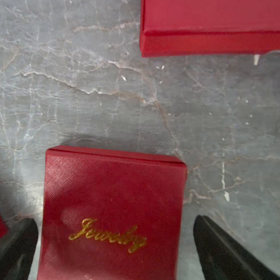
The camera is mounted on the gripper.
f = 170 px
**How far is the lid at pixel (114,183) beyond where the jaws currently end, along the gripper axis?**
13 mm

